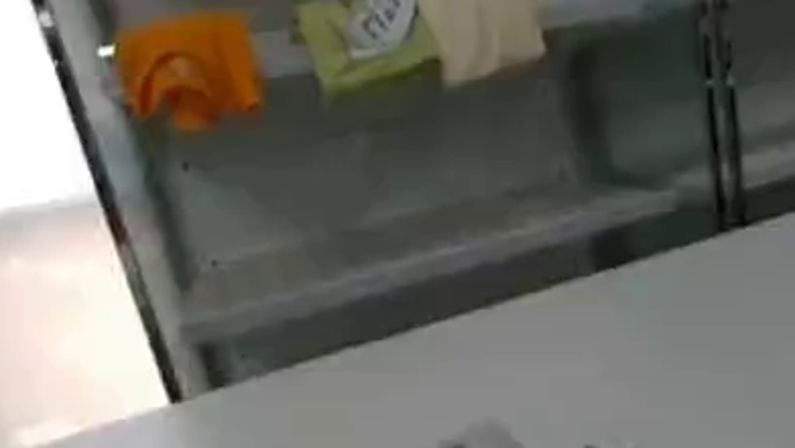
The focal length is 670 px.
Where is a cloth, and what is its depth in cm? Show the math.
Pixel: (188, 68)
Edges: (125, 89), (253, 57)
Apparent size = √((253 − 125)² + (89 − 57)²) = 132 px
Real size ≈ 18.1 cm
Depth = focal length × real size ÷ apparent size = 670 × 18.1 ÷ 132 = 91.9 cm
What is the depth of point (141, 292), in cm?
90.2
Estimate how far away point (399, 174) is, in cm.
146.3
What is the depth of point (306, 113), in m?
1.37
